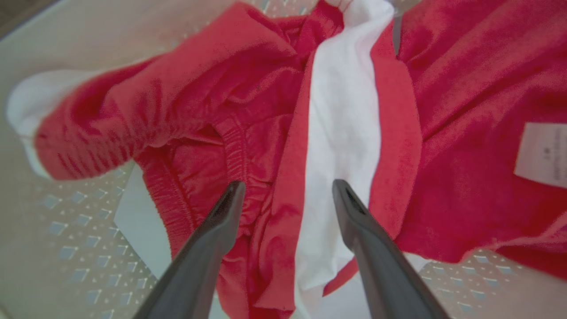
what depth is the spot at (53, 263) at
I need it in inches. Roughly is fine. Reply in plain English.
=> The z-distance from the camera to the spot at (53, 263) is 4 in.
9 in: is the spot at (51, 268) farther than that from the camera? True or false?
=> false
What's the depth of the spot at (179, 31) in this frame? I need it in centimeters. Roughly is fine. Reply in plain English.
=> The depth of the spot at (179, 31) is 11 cm.
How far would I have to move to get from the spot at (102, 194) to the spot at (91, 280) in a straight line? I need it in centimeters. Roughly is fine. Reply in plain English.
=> The estimated distance from the spot at (91, 280) to the spot at (102, 194) is 5 cm.
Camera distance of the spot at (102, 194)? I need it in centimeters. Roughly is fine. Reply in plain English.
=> The spot at (102, 194) is at a depth of 13 cm.
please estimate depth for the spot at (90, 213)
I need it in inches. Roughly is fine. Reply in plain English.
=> In this image, the depth of the spot at (90, 213) is roughly 5 in.
